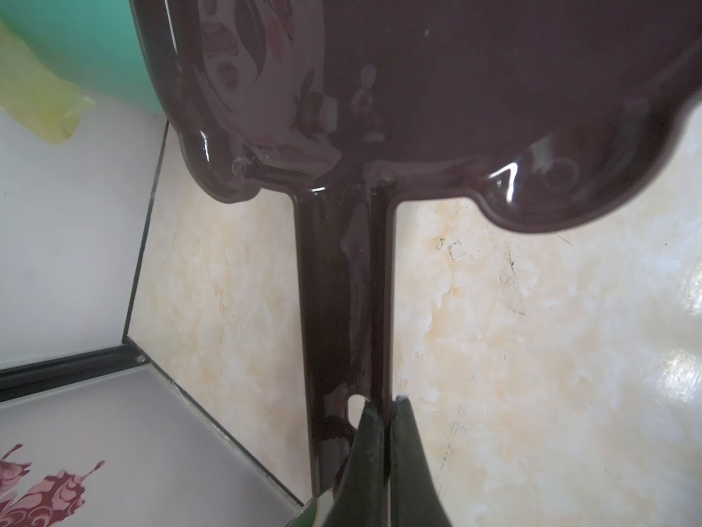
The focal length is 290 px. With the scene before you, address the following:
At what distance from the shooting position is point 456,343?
242 mm

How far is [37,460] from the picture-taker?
393mm

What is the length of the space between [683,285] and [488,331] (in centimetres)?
12.3

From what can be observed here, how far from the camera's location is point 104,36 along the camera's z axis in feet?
0.608

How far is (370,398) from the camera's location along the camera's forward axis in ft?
0.330

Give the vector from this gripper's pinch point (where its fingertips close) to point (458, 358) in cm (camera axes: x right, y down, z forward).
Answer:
(8.1, 2.7, 14.6)

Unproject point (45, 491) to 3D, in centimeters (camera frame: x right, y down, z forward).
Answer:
(-32.4, 22.8, 36.6)

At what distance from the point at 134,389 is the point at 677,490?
25.93 inches

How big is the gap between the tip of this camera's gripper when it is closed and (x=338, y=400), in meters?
0.016

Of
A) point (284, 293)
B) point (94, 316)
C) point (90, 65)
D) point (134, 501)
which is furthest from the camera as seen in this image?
point (94, 316)

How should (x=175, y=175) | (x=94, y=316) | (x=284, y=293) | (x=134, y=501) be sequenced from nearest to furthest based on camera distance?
(x=284, y=293) → (x=134, y=501) → (x=175, y=175) → (x=94, y=316)

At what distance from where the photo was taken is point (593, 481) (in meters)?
0.191

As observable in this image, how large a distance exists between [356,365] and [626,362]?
0.203 meters

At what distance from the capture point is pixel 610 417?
0.186 metres

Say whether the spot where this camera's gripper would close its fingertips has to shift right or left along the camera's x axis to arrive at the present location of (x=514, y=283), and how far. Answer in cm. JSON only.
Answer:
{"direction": "right", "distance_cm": 11.9}

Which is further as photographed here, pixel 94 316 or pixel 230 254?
pixel 94 316

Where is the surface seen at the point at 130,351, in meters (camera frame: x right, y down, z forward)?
(-0.375, 0.141, 0.561)

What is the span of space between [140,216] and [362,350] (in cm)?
56.5

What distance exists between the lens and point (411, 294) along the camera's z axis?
0.865 feet

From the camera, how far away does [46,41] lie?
0.596ft

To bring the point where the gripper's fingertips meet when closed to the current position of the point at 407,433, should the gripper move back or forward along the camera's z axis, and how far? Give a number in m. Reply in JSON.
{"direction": "back", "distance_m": 0.018}

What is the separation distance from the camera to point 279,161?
9.2cm

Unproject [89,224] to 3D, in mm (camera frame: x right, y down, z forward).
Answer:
(-387, -56, 485)

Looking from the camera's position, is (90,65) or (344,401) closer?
(344,401)

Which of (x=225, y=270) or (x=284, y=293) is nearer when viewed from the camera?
(x=284, y=293)

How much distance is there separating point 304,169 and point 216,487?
45.9 cm

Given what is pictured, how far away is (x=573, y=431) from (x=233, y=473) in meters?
0.419
